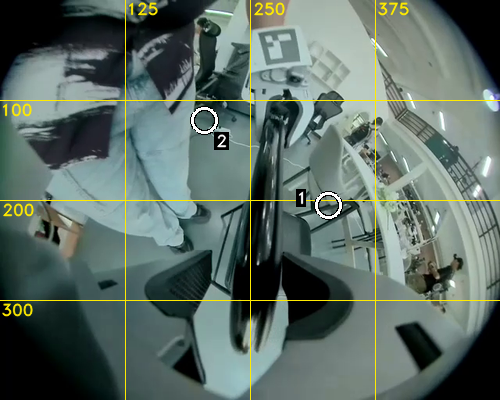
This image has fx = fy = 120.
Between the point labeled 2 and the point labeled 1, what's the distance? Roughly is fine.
Around 1.7 metres.
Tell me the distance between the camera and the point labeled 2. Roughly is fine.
1.4 metres.
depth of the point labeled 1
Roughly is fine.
0.6 metres or so.
